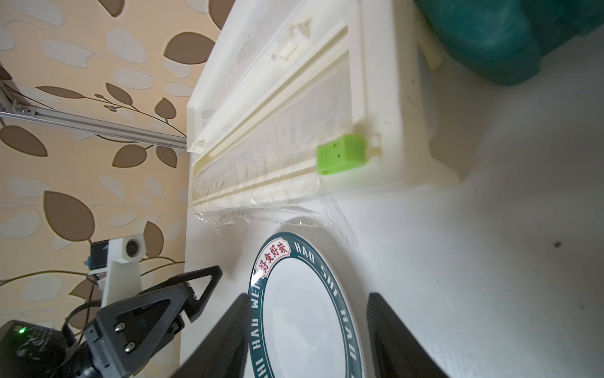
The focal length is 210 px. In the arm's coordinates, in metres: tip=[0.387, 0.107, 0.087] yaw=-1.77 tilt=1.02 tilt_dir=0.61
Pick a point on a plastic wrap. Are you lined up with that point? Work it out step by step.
Plastic wrap: at (261, 183)
Where the gripper would land, going straight down: (392, 280)
Gap right in the picture: about -0.042 m
Gap up in the picture: about 0.059 m
Picture right, in the arm's axes = (cos(yaw), sin(yaw)) = (cos(-1.77), sin(-1.77)) = (-0.198, -0.980)
Picture up, in the arm's axes = (-sin(yaw), cos(yaw)) = (0.980, -0.198)
Move = gap right * picture right + gap up * picture up = -0.042 * (-0.198, -0.980) + 0.059 * (0.980, -0.198) = (0.066, 0.029) m
Goal = tip + move = (0.387, 0.107) + (0.066, 0.029) = (0.453, 0.136) m
Distance to move = sqrt(0.066^2 + 0.029^2) = 0.072 m
Lined up (within 0.02 m)? 0.072 >= 0.02, so no
